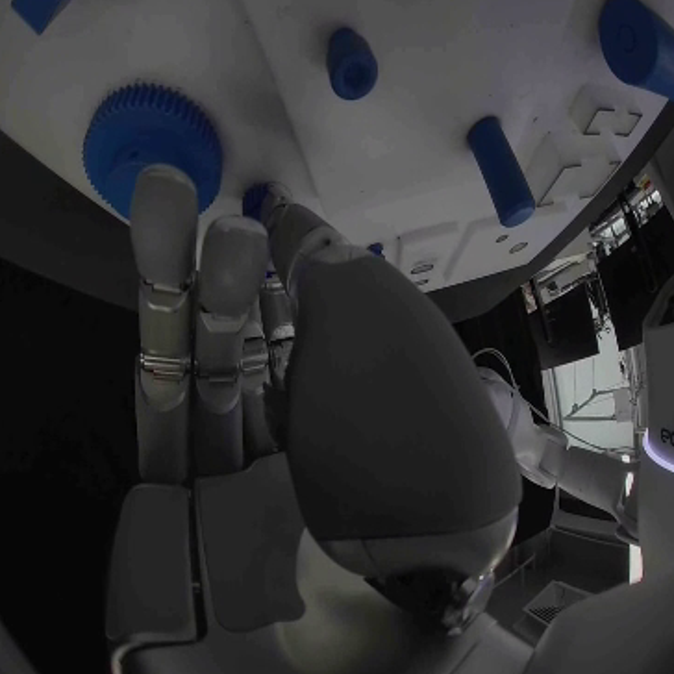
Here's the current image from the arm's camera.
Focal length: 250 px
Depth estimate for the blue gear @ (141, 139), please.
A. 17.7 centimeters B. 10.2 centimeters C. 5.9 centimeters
C. 5.9 centimeters
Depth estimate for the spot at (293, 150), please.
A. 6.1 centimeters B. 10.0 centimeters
B. 10.0 centimeters
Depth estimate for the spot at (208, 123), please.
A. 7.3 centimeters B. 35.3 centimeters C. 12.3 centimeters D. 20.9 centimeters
A. 7.3 centimeters
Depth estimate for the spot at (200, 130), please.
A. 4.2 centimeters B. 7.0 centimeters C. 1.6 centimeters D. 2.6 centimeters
B. 7.0 centimeters
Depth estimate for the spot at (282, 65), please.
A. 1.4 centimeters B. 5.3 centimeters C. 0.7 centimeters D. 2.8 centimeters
B. 5.3 centimeters
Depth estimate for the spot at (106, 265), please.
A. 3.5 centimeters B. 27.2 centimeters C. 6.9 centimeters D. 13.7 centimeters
D. 13.7 centimeters
